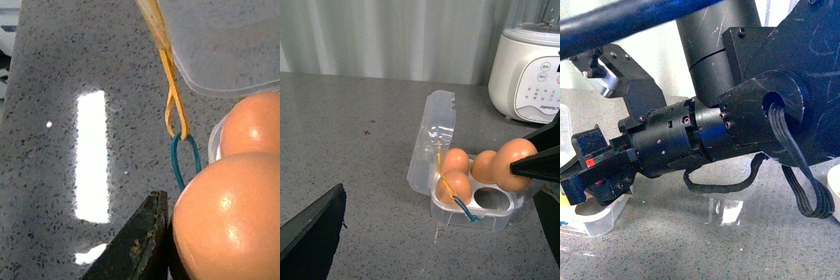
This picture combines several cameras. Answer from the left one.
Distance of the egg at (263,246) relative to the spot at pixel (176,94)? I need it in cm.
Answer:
roughly 8.4cm
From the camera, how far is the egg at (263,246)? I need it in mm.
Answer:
That's 80mm.
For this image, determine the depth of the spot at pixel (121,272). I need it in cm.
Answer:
Somewhere near 7.5cm.
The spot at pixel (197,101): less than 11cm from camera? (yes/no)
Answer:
no
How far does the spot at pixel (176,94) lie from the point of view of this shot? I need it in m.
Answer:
0.156m from the camera.
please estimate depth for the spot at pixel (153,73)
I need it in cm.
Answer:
The depth is 27.3cm.
